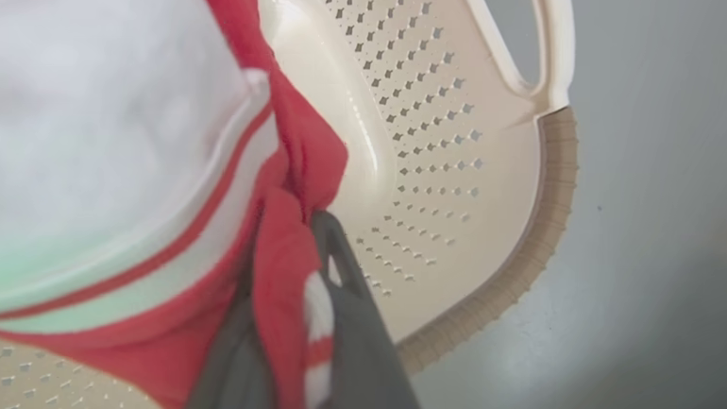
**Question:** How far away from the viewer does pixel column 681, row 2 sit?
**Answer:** 37.8 centimetres

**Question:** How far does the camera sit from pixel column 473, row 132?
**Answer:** 23.1 centimetres

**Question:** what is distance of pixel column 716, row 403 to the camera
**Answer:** 39.6 centimetres

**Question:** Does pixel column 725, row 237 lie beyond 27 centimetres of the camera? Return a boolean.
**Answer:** true

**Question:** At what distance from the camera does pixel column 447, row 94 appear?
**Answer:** 24.2 centimetres

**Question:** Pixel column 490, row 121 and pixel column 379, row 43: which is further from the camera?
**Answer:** pixel column 379, row 43

